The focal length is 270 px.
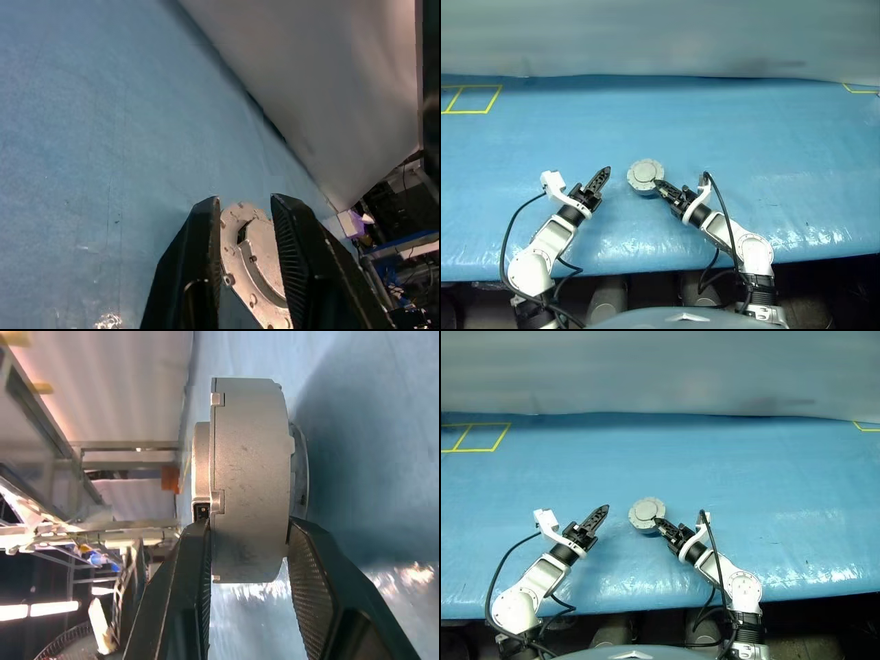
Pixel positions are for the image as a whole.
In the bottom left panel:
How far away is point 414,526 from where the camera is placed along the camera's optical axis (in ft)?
0.279

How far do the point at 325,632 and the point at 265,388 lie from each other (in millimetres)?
82

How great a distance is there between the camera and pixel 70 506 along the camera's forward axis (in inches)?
36.50

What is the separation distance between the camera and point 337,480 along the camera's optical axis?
0.120 m

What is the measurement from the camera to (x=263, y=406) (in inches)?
3.74

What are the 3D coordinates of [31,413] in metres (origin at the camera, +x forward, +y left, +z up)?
(0.762, 0.526, 0.232)

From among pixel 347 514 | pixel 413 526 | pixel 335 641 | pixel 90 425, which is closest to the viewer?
pixel 335 641

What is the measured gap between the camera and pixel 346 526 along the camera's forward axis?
4.47 inches

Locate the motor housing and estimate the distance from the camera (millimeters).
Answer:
(248, 478), 87 millimeters

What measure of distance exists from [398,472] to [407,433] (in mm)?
13

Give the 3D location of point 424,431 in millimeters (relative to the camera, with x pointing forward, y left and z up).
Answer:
(82, -63, 19)

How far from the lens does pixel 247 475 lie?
0.087 m

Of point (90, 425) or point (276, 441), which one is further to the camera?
point (90, 425)

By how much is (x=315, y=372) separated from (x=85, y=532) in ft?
3.226

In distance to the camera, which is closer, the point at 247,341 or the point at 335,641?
the point at 335,641

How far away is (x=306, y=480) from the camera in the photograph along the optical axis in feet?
0.366

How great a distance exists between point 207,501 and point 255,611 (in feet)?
0.555

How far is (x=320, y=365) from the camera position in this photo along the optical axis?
0.439 feet
